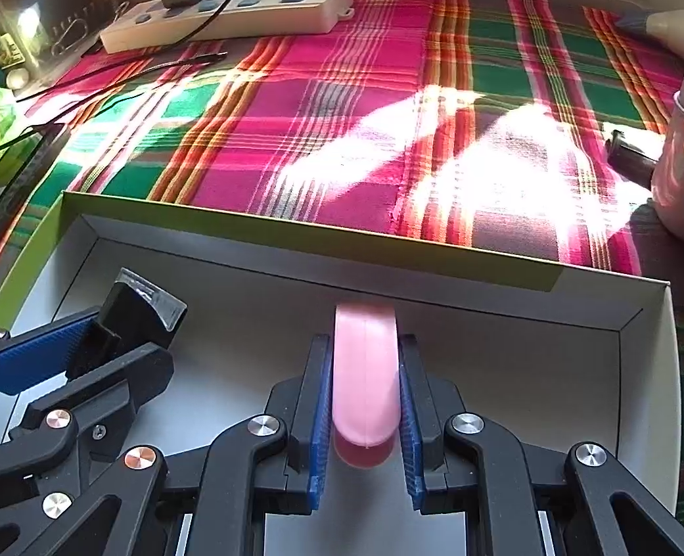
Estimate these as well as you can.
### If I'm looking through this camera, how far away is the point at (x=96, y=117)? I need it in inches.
9.8 in

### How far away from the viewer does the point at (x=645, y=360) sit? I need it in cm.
9.9 cm

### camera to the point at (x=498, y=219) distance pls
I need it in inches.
6.2 in

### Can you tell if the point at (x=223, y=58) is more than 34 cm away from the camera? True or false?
false

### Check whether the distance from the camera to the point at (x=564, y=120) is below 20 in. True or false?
true

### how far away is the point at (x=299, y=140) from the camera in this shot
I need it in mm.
197 mm

